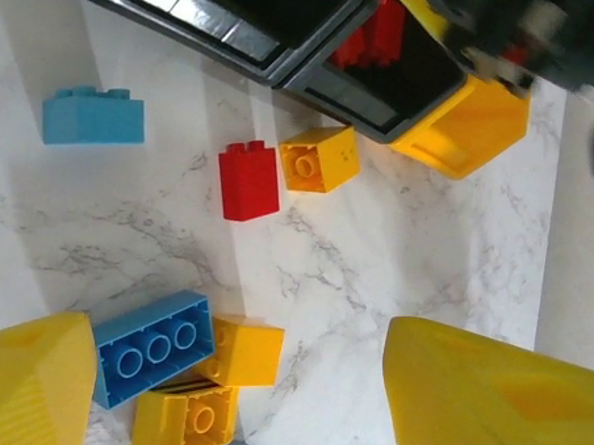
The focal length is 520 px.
Prompt: Excluding the object nearer the right edge of the view, which one remains, the blue lego at (83, 114) or the yellow brick at (246, 360)?
A) the yellow brick
B) the blue lego
Response: B) the blue lego

Prompt: If this photo is mirrored horizontally, which side of the blue lego at (83, 114) will the yellow brick at (246, 360) be on, left or right?
A) right
B) left
Response: B) left

Prompt: With scissors working down from the picture's top, which of the yellow brick at (246, 360) or the blue lego at (83, 114) do they reach first?
A) the blue lego
B) the yellow brick
Response: A) the blue lego

